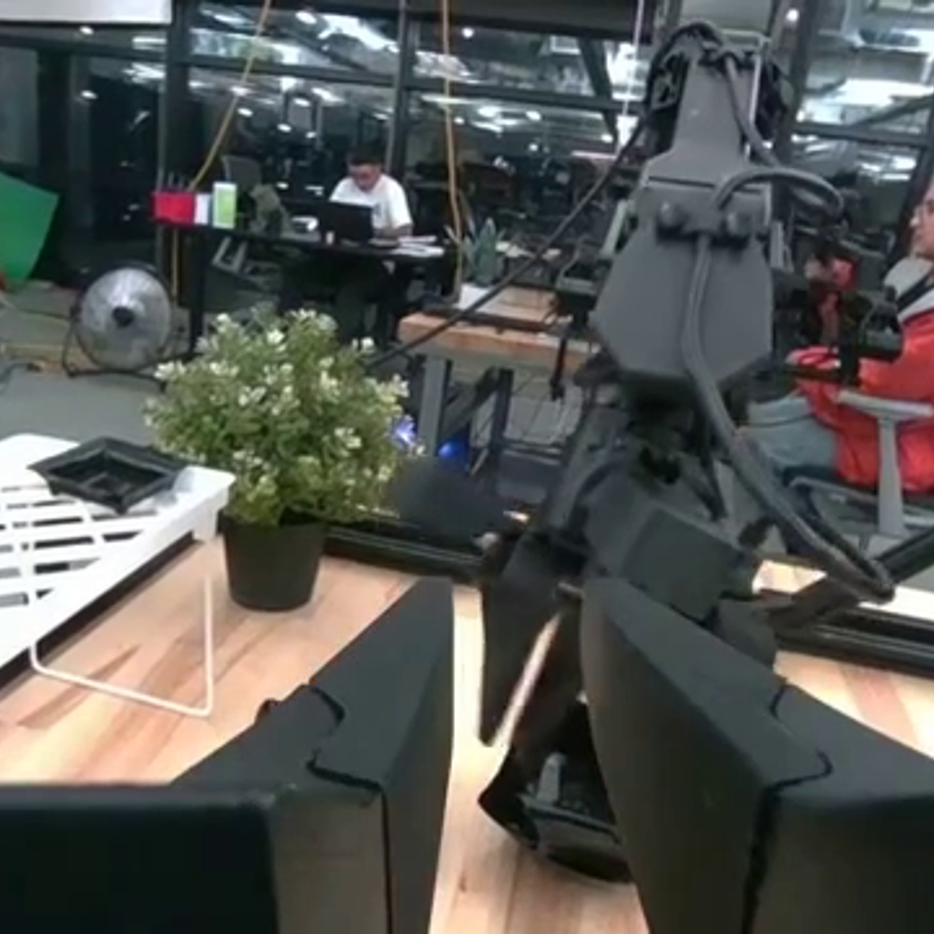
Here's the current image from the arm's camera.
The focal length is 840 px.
Q: Which sits nearest the claw tips: the plant located at (x=276, y=413) or the black plate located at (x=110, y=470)?
A: black plate
